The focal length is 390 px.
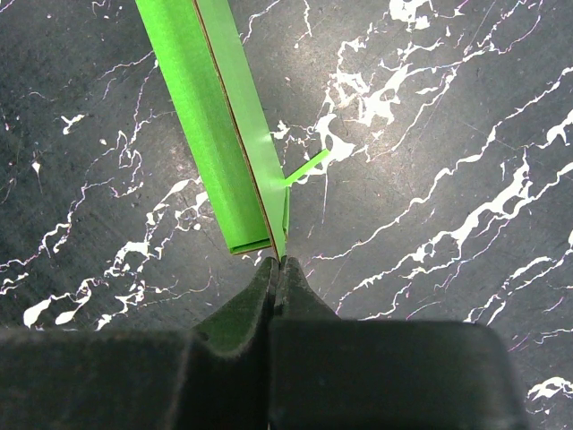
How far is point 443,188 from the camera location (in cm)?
23.7

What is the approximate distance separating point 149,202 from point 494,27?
22.2cm

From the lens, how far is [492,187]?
23.7 cm

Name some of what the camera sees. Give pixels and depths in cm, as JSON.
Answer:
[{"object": "paper box", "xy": [208, 116], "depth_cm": 14.2}]

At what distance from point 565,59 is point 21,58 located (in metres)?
0.303

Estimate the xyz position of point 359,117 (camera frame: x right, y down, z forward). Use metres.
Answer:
(0.042, -0.056, 0.224)

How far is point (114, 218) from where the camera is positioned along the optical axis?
0.786 feet

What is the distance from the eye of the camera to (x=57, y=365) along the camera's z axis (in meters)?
0.032

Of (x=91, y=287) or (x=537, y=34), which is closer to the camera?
(x=537, y=34)

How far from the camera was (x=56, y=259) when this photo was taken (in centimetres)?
24.7

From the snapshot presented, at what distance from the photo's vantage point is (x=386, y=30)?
8.30 inches

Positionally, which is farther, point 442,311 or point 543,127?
point 442,311

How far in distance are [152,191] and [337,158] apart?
0.112 meters

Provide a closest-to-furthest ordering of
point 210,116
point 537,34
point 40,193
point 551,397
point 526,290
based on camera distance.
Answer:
1. point 210,116
2. point 537,34
3. point 40,193
4. point 526,290
5. point 551,397

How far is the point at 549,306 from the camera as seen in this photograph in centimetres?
26.2

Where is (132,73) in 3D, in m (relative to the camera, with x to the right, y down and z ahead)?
(-0.084, -0.078, 0.216)

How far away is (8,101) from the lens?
220 mm

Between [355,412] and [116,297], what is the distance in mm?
257
